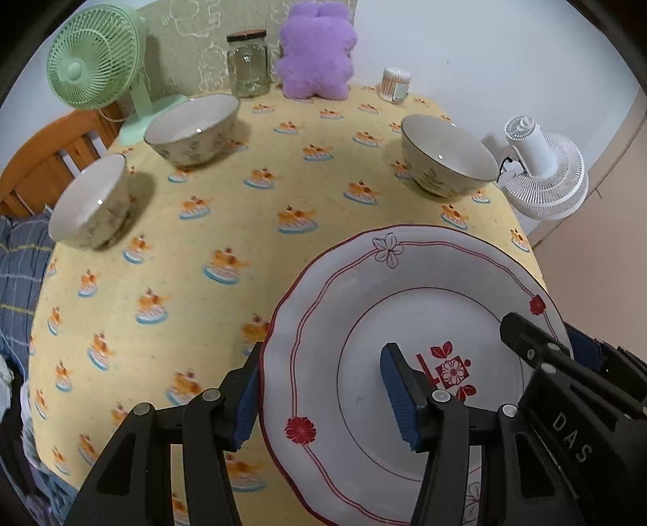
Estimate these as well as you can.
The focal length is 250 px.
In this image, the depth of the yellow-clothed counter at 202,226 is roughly 0.23m.
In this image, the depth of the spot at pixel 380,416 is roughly 0.11m.
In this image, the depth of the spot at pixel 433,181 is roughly 0.23m.
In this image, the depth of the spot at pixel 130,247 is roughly 0.21m.
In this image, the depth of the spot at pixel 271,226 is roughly 0.23m.
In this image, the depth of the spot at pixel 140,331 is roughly 0.18m.
